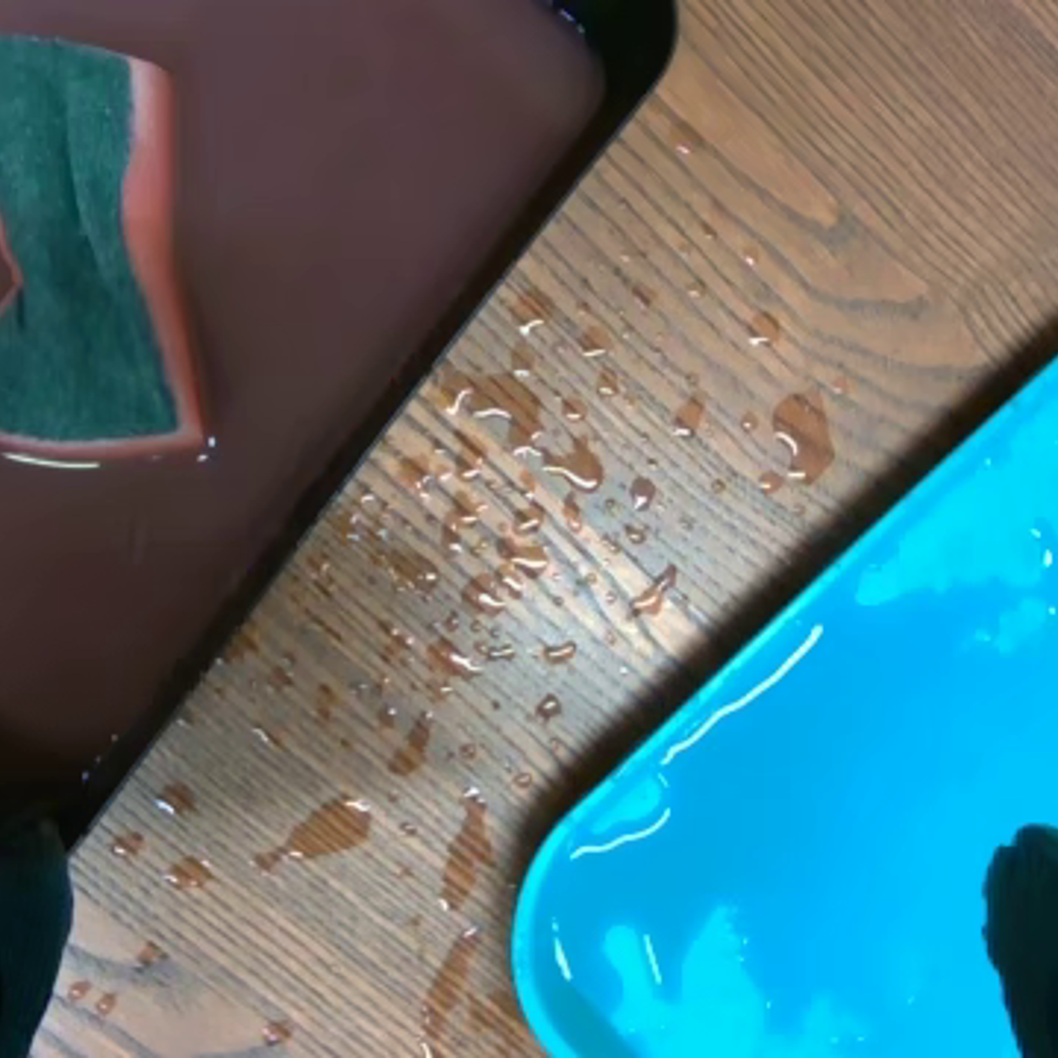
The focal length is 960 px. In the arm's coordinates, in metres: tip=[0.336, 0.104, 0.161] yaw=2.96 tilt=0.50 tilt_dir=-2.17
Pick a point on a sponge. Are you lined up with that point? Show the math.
Sponge: at (48, 107)
Where the gripper would land: (396, 653)
Gap right in the picture ≈ -0.080 m
Gap up in the picture ≈ 0.127 m
Picture right, in the arm's axes = (cos(yaw), sin(yaw)) = (cos(2.96), sin(2.96)) = (-0.984, 0.181)
Picture up, in the arm's axes = (-sin(yaw), cos(yaw)) = (-0.181, -0.984)
Move = gap right × picture right + gap up × picture up = -0.080 × (-0.984, 0.181) + 0.127 × (-0.181, -0.984) = (0.056, -0.139) m
New position = tip + move = (0.336, 0.104) + (0.056, -0.139) = (0.392, -0.035) m
Length of the move = √(0.056² + (-0.139)²) = 0.150 m
Lined up (within 0.02 m)? 0.150 ≥ 0.02, so no
